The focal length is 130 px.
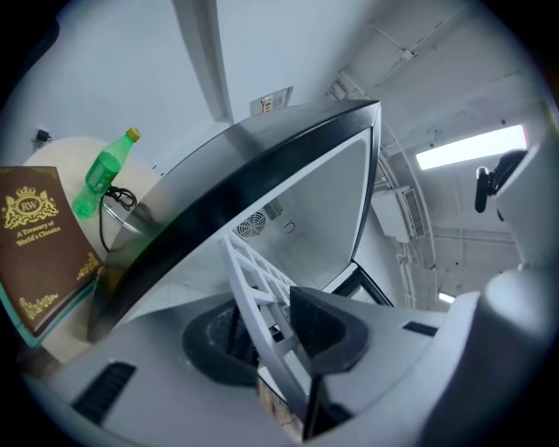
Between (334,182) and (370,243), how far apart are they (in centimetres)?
270.3

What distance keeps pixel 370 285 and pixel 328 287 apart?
0.416 ft

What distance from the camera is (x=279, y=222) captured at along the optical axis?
41.2 centimetres

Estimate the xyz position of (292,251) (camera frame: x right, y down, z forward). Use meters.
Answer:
(0.050, 0.103, 0.455)

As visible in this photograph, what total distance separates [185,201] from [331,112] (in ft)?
0.39

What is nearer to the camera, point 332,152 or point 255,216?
point 332,152

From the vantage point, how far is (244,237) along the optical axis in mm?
359

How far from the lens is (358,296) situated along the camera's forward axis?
1.027 feet

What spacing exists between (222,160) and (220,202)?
0.144 ft

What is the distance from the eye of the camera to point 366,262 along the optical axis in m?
2.24

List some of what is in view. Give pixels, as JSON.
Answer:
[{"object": "green bottle", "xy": [105, 170]}]

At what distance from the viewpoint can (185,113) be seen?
0.80 meters

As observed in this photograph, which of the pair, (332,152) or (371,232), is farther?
(371,232)

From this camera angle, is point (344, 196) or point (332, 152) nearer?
point (332, 152)

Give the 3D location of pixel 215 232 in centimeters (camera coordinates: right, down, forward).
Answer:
(-3.8, 0.6, 7.6)

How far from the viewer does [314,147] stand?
0.08 meters

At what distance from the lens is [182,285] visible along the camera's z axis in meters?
0.29

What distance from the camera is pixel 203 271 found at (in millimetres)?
349
